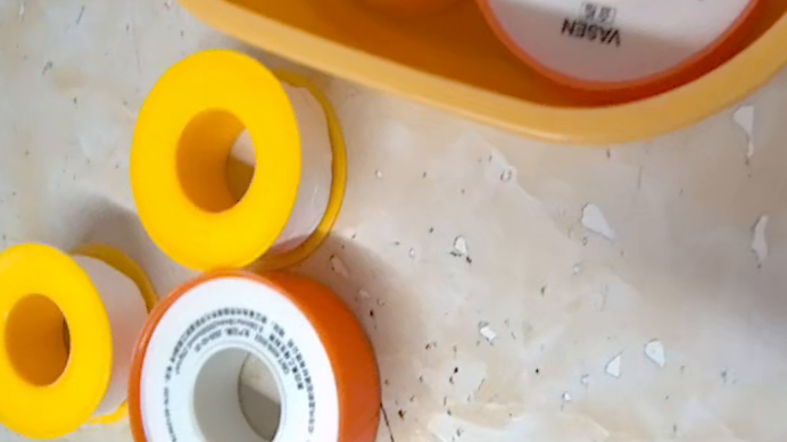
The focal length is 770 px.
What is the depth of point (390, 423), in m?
0.229
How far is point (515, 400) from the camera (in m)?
0.215
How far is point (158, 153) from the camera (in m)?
0.223
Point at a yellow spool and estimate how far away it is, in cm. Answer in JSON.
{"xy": [238, 165], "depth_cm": 23.2}
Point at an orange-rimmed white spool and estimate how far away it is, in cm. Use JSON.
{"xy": [253, 420], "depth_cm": 22.9}
